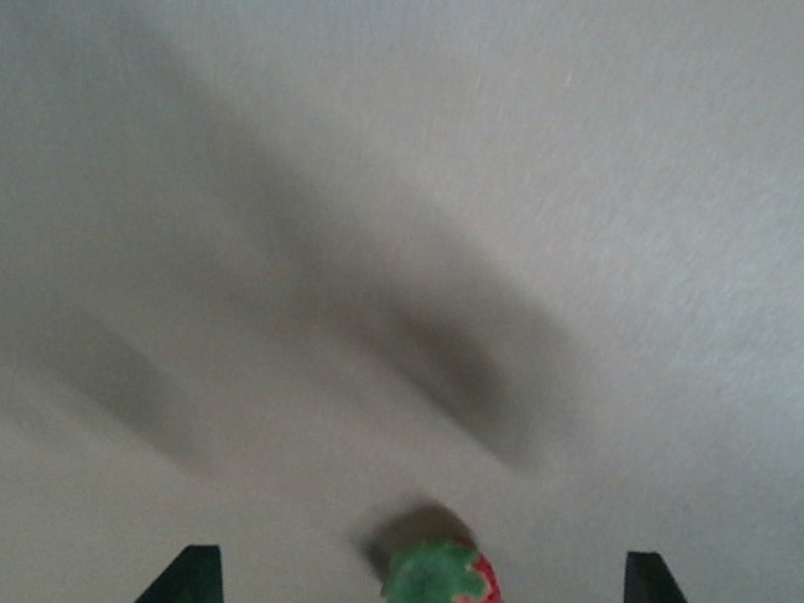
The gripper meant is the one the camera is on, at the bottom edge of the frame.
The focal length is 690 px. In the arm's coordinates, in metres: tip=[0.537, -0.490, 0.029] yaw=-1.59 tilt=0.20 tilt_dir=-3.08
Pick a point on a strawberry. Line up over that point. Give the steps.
Strawberry: pixel (441, 600)
Spot straight below the gripper: (428, 520)
Offset right in the picture ≈ 0.003 m
Offset up in the picture ≈ -0.015 m
Picture right, in the arm's axes = (cos(yaw), sin(yaw)) = (cos(-1.59), sin(-1.59)) = (-0.019, -1.000)
Picture up, in the arm's axes = (-sin(yaw), cos(yaw)) = (1.000, -0.019)
Move = offset right × picture right + offset up × picture up = 0.003 × (-0.019, -1.000) + (-0.015) × (1.000, -0.019) = (-0.015, -0.003) m
New position = tip + move = (0.537, -0.490) + (-0.015, -0.003) = (0.522, -0.493) m
Length of the move = √((-0.015)² + (-0.003)²) = 0.015 m
Lined up before the move (within 0.02 m)? 0.015 < 0.02, so yes
